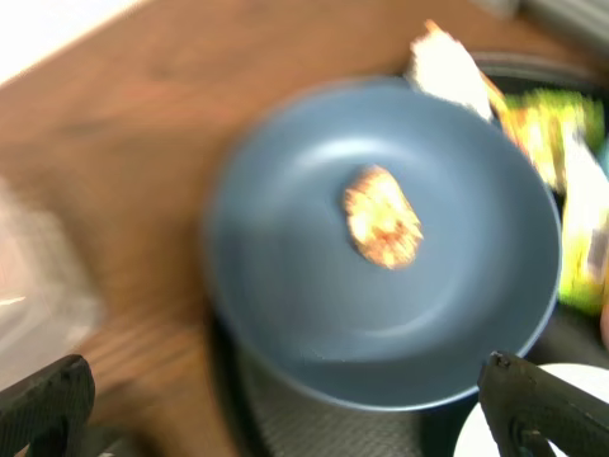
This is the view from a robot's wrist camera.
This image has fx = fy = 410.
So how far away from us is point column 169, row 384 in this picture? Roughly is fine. I'd estimate 265 mm.
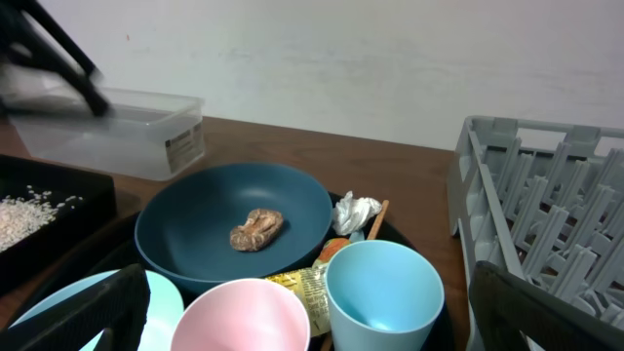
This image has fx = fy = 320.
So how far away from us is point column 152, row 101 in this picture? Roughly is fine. I'd estimate 551 mm.
